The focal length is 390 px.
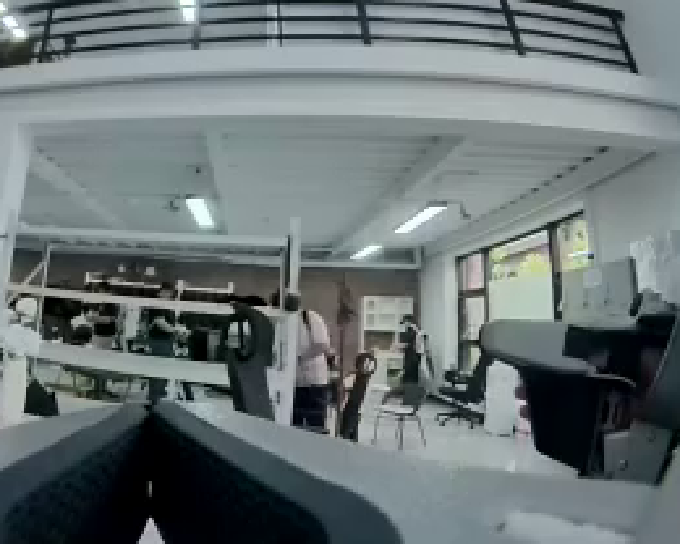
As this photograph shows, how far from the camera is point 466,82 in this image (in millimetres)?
2705

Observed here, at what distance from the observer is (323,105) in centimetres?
245.7

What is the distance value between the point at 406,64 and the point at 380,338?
13.621 feet

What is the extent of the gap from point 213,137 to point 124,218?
113.78 inches

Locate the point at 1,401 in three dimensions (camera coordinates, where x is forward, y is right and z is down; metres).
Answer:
(0.804, -0.864, 0.412)

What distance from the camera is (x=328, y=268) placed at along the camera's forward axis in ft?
19.33

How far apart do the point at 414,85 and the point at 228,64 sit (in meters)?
1.24

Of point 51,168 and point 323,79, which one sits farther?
point 51,168

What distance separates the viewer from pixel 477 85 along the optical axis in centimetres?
272.4

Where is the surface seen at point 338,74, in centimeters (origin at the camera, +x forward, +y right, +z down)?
(246.6, 6.4, -125.0)

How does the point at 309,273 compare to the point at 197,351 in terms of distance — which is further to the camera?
the point at 309,273

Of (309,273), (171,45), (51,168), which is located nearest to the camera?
(171,45)

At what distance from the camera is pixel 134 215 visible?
4840mm

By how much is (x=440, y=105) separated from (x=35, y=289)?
9.753ft

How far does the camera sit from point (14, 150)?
199.9 cm

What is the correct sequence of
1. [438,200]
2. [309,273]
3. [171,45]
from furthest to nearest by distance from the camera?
[309,273] > [438,200] > [171,45]

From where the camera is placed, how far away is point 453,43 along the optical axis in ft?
9.82

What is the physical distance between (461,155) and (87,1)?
3660 millimetres

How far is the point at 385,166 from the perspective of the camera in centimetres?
396.6

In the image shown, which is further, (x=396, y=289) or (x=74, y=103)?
(x=396, y=289)

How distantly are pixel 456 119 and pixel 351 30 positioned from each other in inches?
42.19

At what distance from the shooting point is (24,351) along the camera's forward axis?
82.2 cm

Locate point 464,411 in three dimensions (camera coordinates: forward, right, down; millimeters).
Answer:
(5957, 1792, 1925)
